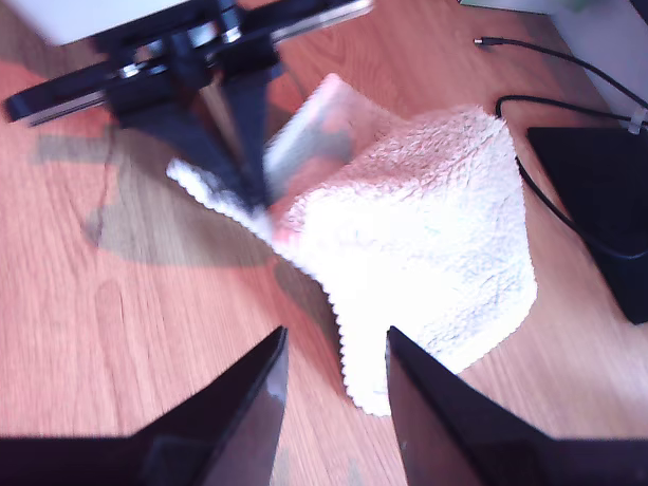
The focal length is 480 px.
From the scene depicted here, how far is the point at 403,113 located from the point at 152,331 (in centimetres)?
24.6

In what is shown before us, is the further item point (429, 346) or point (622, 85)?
point (622, 85)

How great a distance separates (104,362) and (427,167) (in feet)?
0.590

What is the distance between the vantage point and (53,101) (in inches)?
8.48

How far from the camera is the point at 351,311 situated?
248 mm

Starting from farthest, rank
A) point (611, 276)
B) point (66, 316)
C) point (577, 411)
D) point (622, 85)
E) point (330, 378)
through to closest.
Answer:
point (622, 85) → point (611, 276) → point (577, 411) → point (330, 378) → point (66, 316)

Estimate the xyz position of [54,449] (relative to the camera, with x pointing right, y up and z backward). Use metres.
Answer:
(-0.031, -0.024, -0.056)

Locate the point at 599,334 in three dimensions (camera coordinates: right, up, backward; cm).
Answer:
(19.3, -6.4, -33.5)

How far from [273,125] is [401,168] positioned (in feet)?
0.332

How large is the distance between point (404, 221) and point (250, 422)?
0.173m

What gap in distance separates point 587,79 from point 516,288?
1.136ft

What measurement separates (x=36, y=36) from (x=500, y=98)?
1.159 feet

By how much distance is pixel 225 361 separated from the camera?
22.8 centimetres

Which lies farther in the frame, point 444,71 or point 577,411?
point 444,71

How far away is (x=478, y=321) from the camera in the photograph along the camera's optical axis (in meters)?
0.283

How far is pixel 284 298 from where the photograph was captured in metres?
0.255

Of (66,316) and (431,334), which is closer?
(66,316)

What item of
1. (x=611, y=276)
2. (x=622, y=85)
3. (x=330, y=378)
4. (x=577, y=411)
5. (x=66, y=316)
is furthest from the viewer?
(x=622, y=85)

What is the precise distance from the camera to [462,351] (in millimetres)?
277

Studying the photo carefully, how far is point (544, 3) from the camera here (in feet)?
1.704

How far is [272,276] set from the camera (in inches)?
10.18

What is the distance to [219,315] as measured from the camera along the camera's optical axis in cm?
23.7

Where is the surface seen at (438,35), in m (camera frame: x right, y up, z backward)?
(0.105, 0.191, -0.440)
